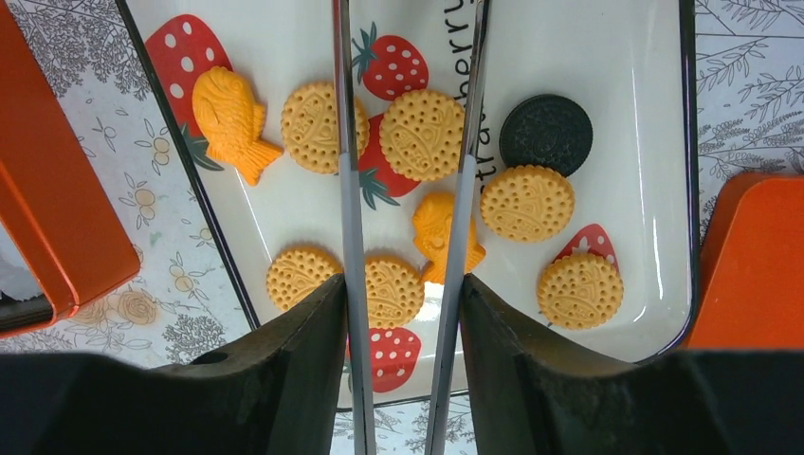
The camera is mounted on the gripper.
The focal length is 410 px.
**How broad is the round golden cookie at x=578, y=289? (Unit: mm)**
47 mm

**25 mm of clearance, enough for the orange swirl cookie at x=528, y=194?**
nope

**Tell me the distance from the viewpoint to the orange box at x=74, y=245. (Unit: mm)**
226 mm

